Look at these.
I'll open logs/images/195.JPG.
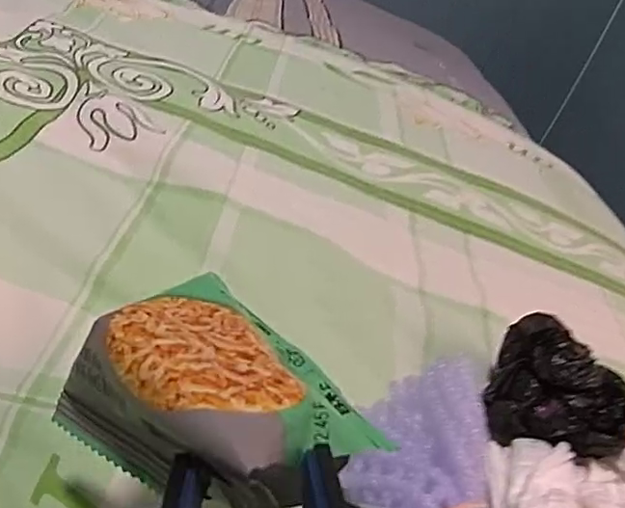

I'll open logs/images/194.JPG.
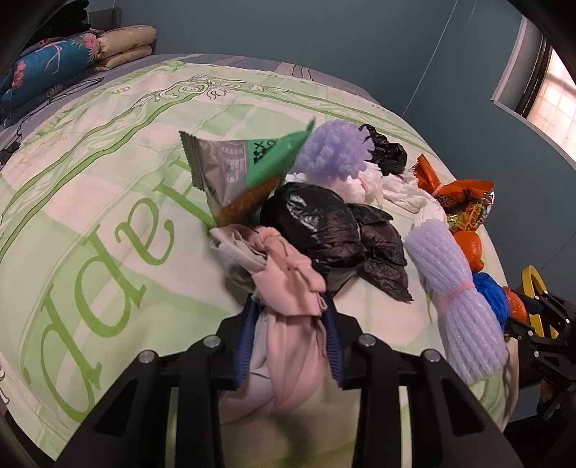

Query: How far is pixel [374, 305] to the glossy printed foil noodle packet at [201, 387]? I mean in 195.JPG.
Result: 202 millimetres
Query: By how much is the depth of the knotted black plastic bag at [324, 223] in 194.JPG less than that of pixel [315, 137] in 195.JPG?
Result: 358 millimetres
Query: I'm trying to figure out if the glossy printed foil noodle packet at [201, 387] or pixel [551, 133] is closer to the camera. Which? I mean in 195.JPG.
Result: The glossy printed foil noodle packet at [201, 387]
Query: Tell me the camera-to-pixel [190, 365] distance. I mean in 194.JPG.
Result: 61 millimetres
